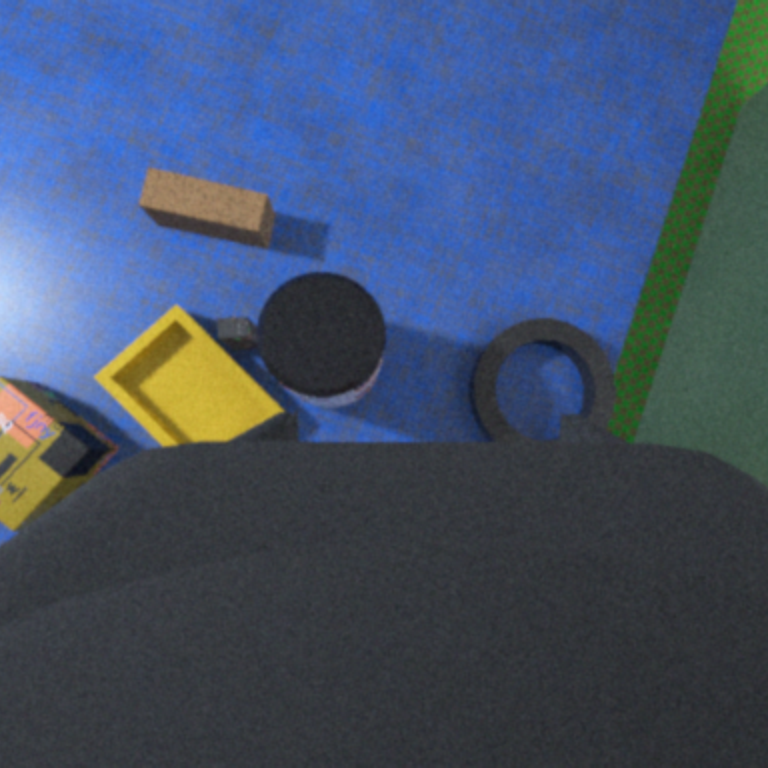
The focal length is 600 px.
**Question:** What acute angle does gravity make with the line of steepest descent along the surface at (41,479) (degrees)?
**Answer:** About 90°

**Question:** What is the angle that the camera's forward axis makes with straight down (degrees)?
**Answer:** About 6°

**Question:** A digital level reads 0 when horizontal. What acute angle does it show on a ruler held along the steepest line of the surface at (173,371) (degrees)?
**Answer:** About 0°

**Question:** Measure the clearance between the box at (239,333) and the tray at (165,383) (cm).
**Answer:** About 0.5cm

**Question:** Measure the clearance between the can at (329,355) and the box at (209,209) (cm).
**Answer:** About 5.8cm

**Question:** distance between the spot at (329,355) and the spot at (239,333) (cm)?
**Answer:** About 8.7cm

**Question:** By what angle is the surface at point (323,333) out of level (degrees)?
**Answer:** About 0°

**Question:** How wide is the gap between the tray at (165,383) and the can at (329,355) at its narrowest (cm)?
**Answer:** About 1.4cm

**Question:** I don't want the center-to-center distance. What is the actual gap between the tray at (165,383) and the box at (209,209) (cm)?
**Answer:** About 5.8cm

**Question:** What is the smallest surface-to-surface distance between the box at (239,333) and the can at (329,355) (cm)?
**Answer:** About 1.5cm

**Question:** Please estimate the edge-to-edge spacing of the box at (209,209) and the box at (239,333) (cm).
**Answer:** About 6.2cm

